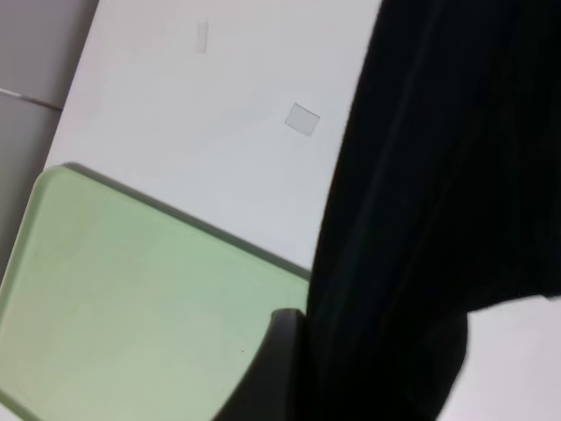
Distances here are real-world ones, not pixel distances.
What distance separates pixel [230, 57] from pixel [15, 85]? Reply in plain English.
Answer:
24.8 cm or so.
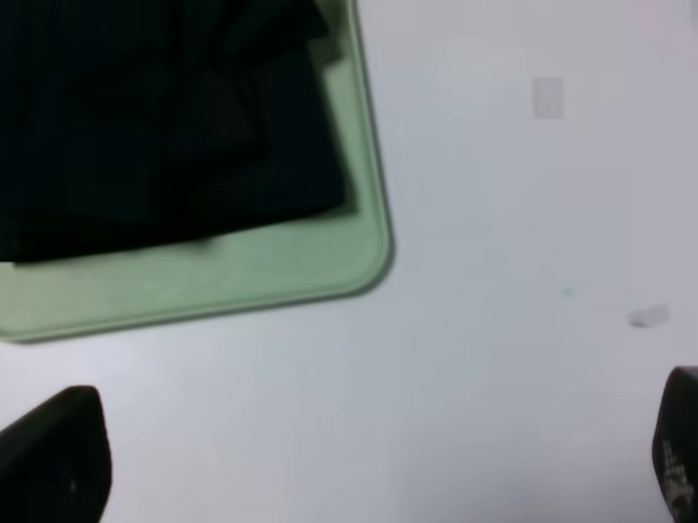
What distance separates pixel [505, 356] from pixel [575, 231]? Reply in plain English.
Answer:
9.6 cm or so.
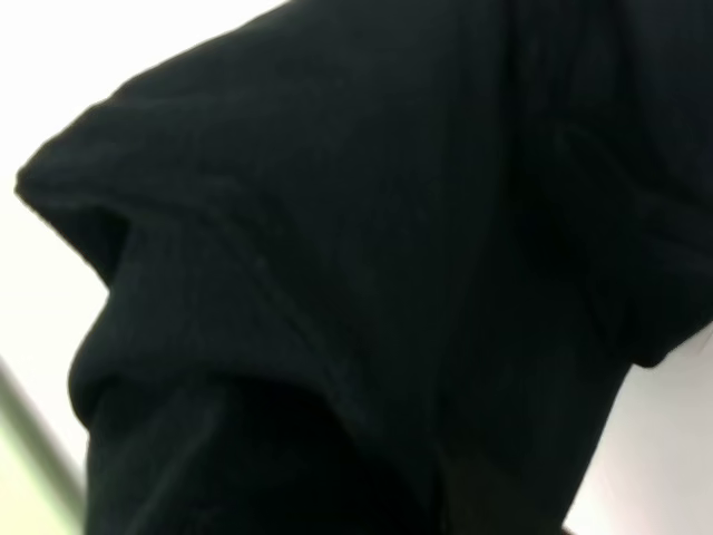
What distance separates pixel [228, 20] from pixel [95, 51]? Reply in plain English.
Answer:
5.3 cm or so.
